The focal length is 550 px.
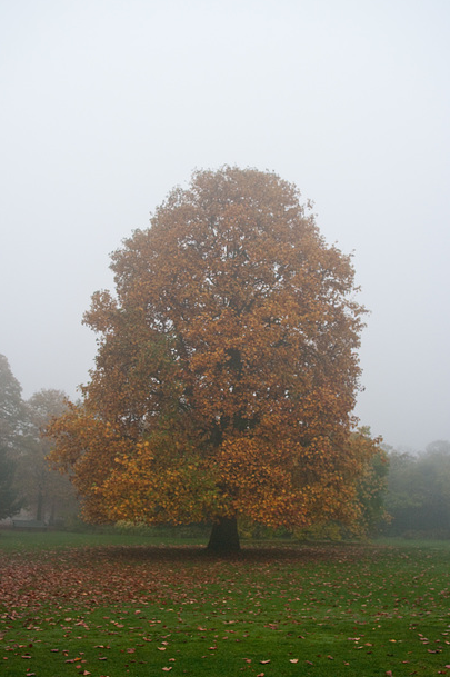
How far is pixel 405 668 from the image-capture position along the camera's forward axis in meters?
7.60

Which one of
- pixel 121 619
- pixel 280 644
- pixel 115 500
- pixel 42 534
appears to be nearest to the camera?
pixel 280 644

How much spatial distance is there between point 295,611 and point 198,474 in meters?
8.32

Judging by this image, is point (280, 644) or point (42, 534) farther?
point (42, 534)

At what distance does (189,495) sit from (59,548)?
1205 cm

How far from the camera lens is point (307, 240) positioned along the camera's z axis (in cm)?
2357

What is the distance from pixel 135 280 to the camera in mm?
23592

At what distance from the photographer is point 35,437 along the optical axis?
54.5 meters

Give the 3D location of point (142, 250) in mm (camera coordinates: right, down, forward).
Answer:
(-3643, -3893, 24422)

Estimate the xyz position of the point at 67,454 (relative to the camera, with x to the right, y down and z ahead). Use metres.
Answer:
(-6.55, 4.79, 22.86)

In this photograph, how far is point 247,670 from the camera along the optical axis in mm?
7676

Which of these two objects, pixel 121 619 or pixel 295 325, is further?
pixel 295 325

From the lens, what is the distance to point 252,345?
821 inches

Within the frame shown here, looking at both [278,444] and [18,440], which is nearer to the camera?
[278,444]

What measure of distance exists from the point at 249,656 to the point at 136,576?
9659 millimetres

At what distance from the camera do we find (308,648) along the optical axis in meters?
8.72

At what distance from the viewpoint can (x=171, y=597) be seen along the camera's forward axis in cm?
1349

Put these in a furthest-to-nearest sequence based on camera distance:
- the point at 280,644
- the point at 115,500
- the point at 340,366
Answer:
the point at 340,366 → the point at 115,500 → the point at 280,644

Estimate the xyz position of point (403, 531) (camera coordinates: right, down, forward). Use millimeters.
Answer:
(18210, 19672, 56094)

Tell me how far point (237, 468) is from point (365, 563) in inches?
268

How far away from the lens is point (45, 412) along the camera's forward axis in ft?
194

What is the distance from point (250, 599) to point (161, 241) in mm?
15185

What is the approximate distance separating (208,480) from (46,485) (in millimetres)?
40722
